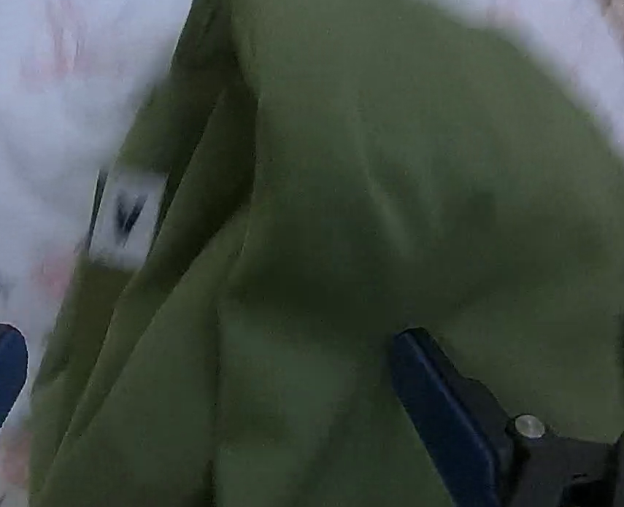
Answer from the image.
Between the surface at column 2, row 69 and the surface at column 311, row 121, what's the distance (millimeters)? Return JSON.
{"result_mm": 144}
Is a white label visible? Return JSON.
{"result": true}
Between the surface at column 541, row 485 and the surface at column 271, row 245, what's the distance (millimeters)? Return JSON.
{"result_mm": 72}
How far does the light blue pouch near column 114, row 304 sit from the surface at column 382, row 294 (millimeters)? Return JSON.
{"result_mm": null}
